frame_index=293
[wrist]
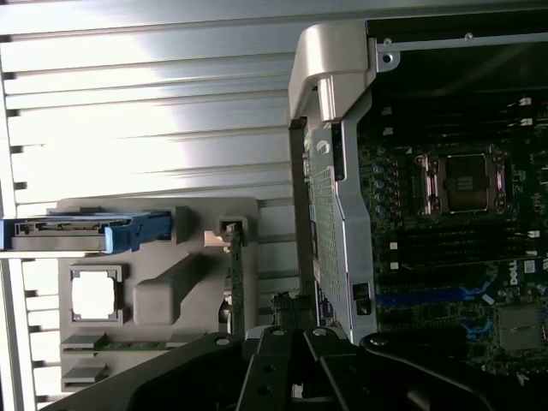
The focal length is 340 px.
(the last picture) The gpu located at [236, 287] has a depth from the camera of twelve inches.
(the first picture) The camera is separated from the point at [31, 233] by eight inches.
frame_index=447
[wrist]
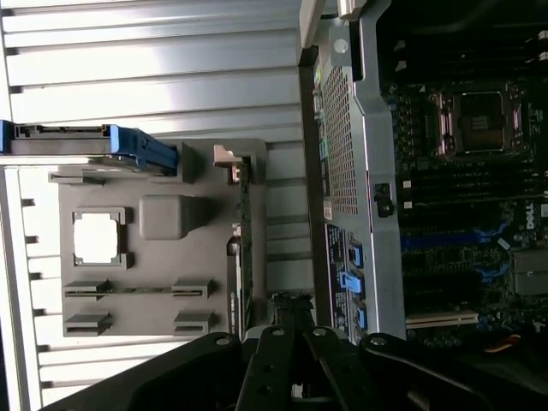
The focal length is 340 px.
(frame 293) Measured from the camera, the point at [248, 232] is fourteen inches away.
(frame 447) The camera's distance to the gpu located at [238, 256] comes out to eleven inches.
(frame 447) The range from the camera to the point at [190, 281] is fourteen inches.
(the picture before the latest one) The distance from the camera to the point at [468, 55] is nine inches.
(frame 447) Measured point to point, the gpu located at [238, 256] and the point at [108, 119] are eight inches apart.
